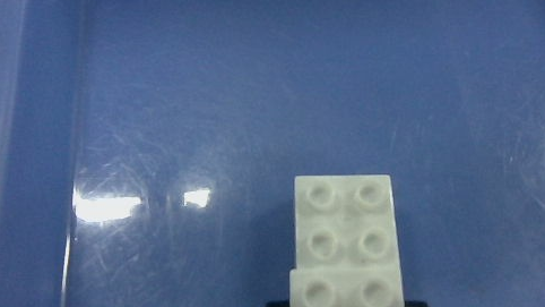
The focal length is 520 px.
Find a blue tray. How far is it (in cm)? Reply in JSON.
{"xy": [200, 40], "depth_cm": 22.1}
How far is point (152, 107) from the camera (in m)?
0.20
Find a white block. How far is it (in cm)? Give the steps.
Pixel: (346, 292)
Endpoints: (290, 284), (400, 281)
Size in the image = sqrt((400 - 290)**2 + (284 - 281)**2) = 110 px
Actual size ~ 3.2 cm
Distance from the camera = focal length * actual size / size in the image = 520 * 3.2 / 110 = 15.1 cm
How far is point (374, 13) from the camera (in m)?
0.23
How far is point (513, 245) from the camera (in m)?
0.19
